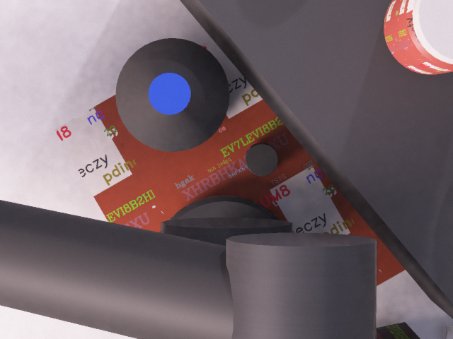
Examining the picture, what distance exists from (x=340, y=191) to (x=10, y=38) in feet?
1.123

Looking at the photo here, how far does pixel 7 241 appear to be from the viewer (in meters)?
1.037

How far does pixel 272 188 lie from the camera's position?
1.290 m

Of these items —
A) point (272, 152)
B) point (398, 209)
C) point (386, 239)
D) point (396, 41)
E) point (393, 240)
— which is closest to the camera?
point (396, 41)

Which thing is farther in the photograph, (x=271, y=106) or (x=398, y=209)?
(x=271, y=106)

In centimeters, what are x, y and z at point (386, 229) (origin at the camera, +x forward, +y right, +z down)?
(105.1, 12.3, 4.7)

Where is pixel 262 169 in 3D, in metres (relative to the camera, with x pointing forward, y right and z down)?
(1.257, 0.033, 0.000)

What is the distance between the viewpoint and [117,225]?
3.396 ft

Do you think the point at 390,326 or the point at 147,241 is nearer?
the point at 147,241

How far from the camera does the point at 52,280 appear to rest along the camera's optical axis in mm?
1016

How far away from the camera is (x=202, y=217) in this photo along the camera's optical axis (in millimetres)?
1255

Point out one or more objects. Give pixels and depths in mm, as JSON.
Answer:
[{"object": "bottle", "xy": [172, 94], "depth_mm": 975}]

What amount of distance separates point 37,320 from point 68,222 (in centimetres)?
28.3

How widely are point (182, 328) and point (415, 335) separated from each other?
316mm

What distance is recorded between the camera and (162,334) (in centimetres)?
98.8

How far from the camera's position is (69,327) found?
1.294m

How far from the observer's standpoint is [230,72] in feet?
4.215

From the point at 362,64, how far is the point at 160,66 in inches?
5.88
